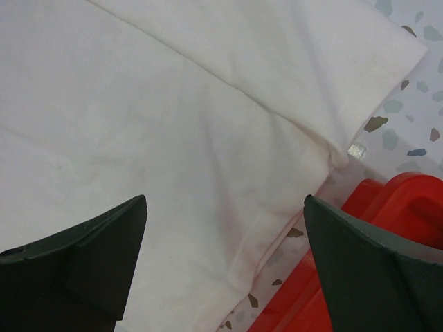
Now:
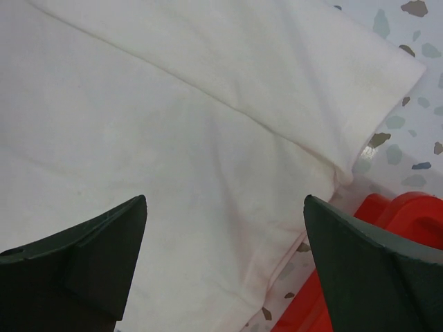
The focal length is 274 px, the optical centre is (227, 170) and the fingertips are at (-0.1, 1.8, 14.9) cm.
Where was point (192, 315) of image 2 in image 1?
[175, 300]
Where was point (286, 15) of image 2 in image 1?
out of view
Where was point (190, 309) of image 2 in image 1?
[174, 294]
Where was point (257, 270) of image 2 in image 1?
[245, 255]
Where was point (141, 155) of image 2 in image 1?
[128, 130]
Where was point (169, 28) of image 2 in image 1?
out of view
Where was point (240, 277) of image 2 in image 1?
[227, 261]
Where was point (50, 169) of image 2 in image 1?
[29, 140]
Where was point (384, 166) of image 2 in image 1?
[379, 151]
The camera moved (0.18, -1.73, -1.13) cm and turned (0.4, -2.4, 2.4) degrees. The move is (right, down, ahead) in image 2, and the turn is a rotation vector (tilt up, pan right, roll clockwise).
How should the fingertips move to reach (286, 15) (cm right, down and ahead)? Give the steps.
Same point in image 1: out of view, so can't triangulate
Estimated depth: about 22.7 cm
Right of the camera: about 5.0 cm
Down from the camera: about -13.0 cm
Offset = (right, down, depth) - fingertips = (5.0, -13.0, 22.7) - (-0.1, 1.8, 14.9) = (5.1, -14.8, 7.8) cm
Between the fingers? no
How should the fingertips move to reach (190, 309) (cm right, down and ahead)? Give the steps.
Same point in image 1: (174, 294)
Lens distortion: small
Corrected for the turn = (174, 294) rotated by (-0.4, 2.4, -2.4) degrees = (191, 297)
Shift in y = 297 - 309 = -12 px
Pixels from centre = 297 - 170 = 127 px
Depth = (focal length * move down - pixels from centre * move ahead) / shift = (274 * (-1.73) - 127 * (-1.13)) / (-12) = (-474.02 - (-143.51)) / (-12) = -330.51 / (-12) = 27.5 cm
Right of the camera: about -3.7 cm
Down from the camera: about 14.2 cm
Offset = (right, down, depth) - fingertips = (-3.7, 14.2, 27.5) - (-0.1, 1.8, 14.9) = (-3.6, 12.4, 12.6) cm
Between the fingers? no
